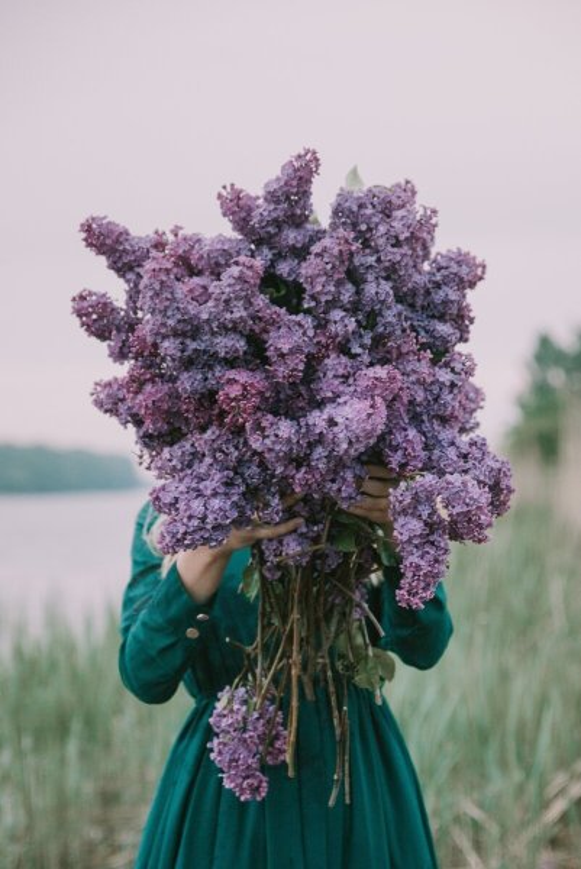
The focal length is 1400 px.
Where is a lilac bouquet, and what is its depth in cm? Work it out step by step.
Position in the image: (304, 414)
Endpoints: (270, 183), (333, 797)
Apparent size = sqrt((333 - 270)**2 + (797 - 183)**2) = 617 px
Physical size ~ 74.2 cm
Distance from the camera = focal length * physical size / apparent size = 1400 * 74.2 / 617 = 168.4 cm
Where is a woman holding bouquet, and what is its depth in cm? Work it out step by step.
Position in the image: (212, 658)
Endpoints: (148, 501), (342, 866)
Apparent size = sqrt((342 - 148)**2 + (866 - 501)**2) = 413 px
Physical size ~ 58.2 cm
Distance from the camera = focal length * physical size / apparent size = 1400 * 58.2 / 413 = 197.3 cm
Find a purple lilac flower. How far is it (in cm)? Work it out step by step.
Position in the image: (245, 740)
Endpoints: (241, 687), (251, 798)
Apparent size = sqrt((251 - 241)**2 + (798 - 687)**2) = 111 px
Physical size ~ 14.1 cm
Distance from the camera = focal length * physical size / apparent size = 1400 * 14.1 / 111 = 177.8 cm
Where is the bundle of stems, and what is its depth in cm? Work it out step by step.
Position in the image: (309, 645)
Endpoints: (326, 511), (329, 804)
Apparent size = sqrt((329 - 326)**2 + (804 - 511)**2) = 293 px
Physical size ~ 38.0 cm
Distance from the camera = focal length * physical size / apparent size = 1400 * 38.0 / 293 = 181.6 cm
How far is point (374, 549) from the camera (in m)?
1.809
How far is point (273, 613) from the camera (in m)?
1.808
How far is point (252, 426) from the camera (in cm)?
162.9
